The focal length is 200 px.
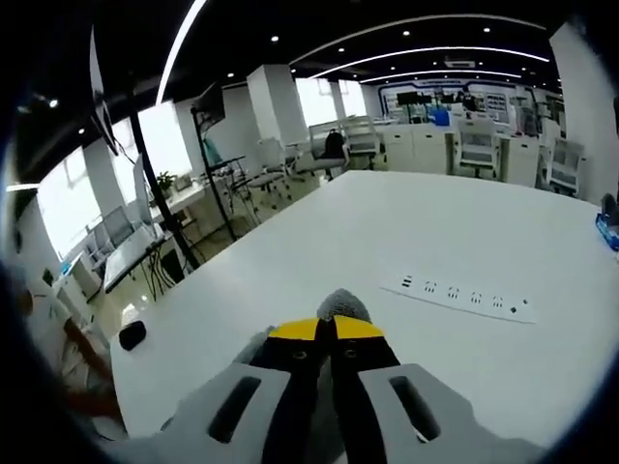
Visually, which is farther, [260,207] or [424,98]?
[424,98]

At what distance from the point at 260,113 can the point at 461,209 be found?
4.506m

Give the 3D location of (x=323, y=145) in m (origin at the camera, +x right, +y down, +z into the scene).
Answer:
(0.053, -1.114, 2.704)

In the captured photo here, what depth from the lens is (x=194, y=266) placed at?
695 millimetres

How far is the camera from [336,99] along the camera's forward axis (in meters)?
5.412

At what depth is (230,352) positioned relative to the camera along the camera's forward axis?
0.260 m

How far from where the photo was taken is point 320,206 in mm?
675

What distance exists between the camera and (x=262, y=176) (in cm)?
300.2

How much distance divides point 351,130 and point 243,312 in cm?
269.6

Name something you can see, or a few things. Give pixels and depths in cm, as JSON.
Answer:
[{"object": "white table", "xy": [406, 242], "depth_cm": 41.3}]

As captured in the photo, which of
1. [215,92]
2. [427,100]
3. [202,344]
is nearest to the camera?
[202,344]

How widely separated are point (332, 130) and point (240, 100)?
307.3 cm

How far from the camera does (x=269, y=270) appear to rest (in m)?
0.438

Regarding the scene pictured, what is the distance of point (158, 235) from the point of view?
0.459m

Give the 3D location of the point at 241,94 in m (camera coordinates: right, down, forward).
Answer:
(-1.904, -3.185, 3.956)

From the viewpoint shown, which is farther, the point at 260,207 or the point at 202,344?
the point at 260,207

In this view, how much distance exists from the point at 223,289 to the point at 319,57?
5.384m

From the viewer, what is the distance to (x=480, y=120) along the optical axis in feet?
4.931
